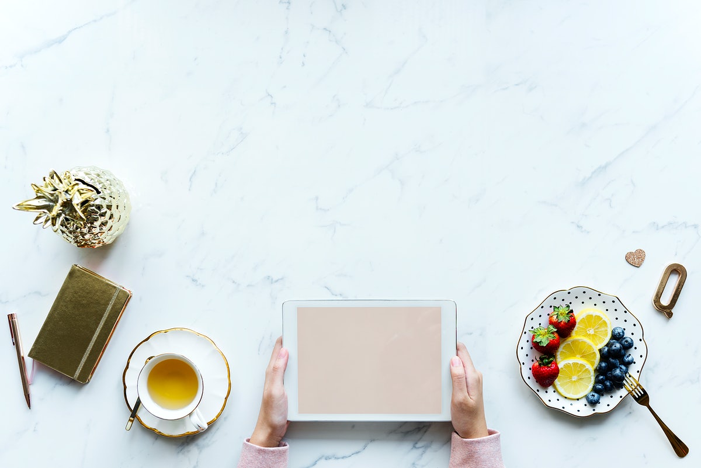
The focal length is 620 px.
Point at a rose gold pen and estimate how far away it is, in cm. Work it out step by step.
Location: (20, 355)
Opposite edges: (11, 314), (30, 408)
Size in pixels = √((30 - 11)² + (408 - 314)²) = 96 px
Real size ≈ 13.6 cm
Distance = focal length × real size / size in pixels = 620 × 13.6 / 96 = 87.8 cm
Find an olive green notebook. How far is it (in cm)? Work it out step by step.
Location: (79, 323)
Opposite edges: (56, 370), (103, 277)
Size in pixels = √((103 - 56)² + (370 - 277)²) = 104 px
Real size ≈ 14.5 cm
Distance = focal length × real size / size in pixels = 620 × 14.5 / 104 = 86.4 cm
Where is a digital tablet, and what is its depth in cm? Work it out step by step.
Location: (369, 360)
Opposite edges: (288, 361), (449, 360)
Size in pixels = √((449 - 288)² + (361 - 360)²) = 161 px
Real size ≈ 21.9 cm
Distance = focal length × real size / size in pixels = 620 × 21.9 / 161 = 84.3 cm
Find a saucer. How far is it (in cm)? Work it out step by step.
Location: (203, 363)
Opposite edges: (147, 338), (216, 419)
Size in pixels = √((216 - 147)² + (419 - 338)²) = 106 px
Real size ≈ 14.9 cm
Distance = focal length × real size / size in pixels = 620 × 14.9 / 106 = 87.2 cm
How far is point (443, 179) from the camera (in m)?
0.89
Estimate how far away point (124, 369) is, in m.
0.88
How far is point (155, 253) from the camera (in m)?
0.90
